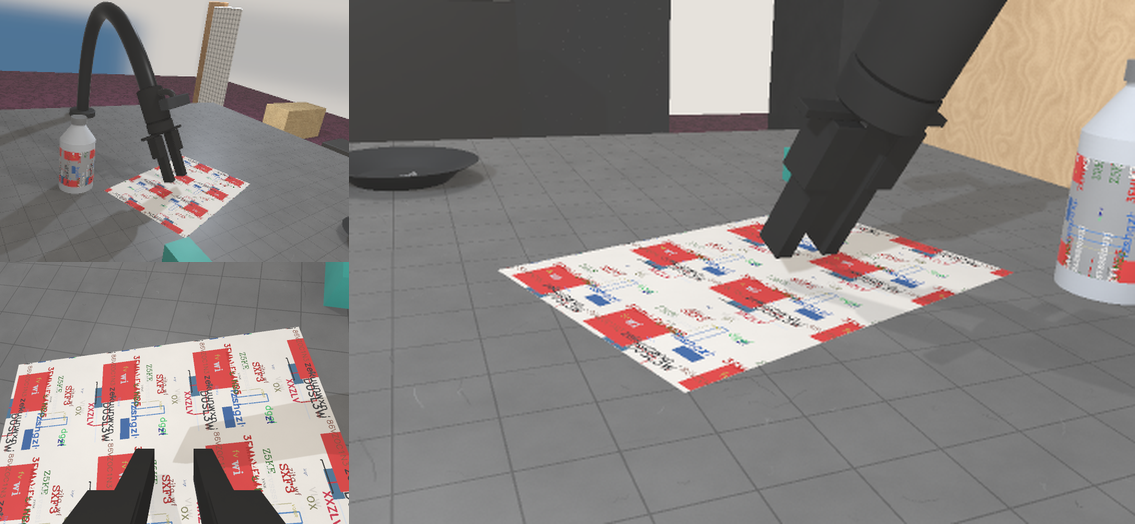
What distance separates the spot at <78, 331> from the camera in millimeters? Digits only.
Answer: 245
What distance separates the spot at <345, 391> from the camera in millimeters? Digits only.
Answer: 186
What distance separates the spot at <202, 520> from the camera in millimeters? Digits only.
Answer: 107
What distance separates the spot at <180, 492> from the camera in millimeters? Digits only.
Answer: 169
